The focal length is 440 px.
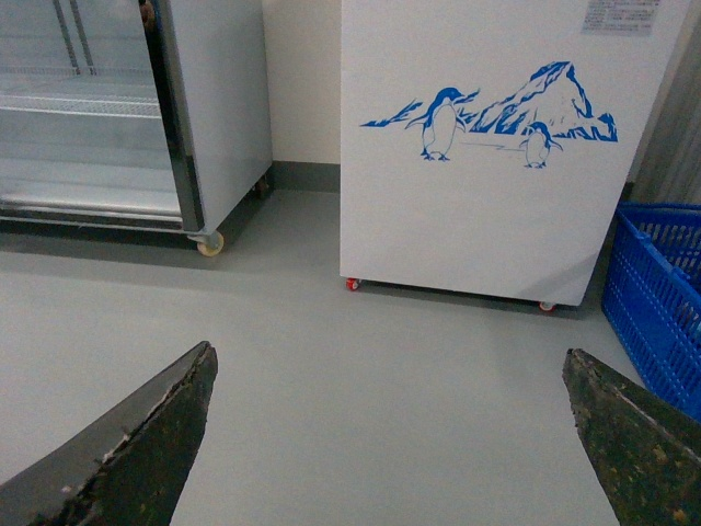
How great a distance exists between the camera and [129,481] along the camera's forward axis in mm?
68

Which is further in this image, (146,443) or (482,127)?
(482,127)

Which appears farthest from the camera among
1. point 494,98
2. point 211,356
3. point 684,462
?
point 494,98

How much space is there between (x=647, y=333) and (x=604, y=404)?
0.813 metres

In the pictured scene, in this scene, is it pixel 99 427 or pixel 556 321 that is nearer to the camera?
pixel 99 427

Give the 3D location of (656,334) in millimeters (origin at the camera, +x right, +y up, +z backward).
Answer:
(515, -110, -728)

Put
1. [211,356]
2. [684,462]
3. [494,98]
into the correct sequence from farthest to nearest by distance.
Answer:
[494,98] → [211,356] → [684,462]

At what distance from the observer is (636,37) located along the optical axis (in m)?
0.624

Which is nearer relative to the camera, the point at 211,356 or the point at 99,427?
the point at 99,427

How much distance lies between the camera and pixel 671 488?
7.1cm

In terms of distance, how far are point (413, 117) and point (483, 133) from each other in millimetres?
121

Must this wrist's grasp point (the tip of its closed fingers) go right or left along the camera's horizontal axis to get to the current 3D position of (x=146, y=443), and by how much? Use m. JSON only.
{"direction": "left", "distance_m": 0.043}

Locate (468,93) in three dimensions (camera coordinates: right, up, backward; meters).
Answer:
(0.192, 0.285, -0.707)

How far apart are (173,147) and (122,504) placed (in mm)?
898

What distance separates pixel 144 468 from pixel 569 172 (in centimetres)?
80.4

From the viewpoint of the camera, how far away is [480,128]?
0.731 m

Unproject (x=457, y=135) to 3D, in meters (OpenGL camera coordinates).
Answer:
(0.183, 0.229, -0.745)

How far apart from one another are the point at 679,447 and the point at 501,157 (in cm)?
74.5

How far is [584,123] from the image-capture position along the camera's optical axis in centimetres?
69.2

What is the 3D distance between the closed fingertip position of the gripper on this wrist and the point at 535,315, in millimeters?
913

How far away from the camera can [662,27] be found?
613 millimetres

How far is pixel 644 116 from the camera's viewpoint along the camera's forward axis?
26.31 inches

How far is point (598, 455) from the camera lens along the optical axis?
8.7 cm

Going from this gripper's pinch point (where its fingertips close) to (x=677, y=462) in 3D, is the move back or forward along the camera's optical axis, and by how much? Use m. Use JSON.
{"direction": "back", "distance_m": 0.032}

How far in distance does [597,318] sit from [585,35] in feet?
1.854

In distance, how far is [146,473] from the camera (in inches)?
2.87

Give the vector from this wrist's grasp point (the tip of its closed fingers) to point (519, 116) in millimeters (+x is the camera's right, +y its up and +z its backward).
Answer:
(267, 270, -606)
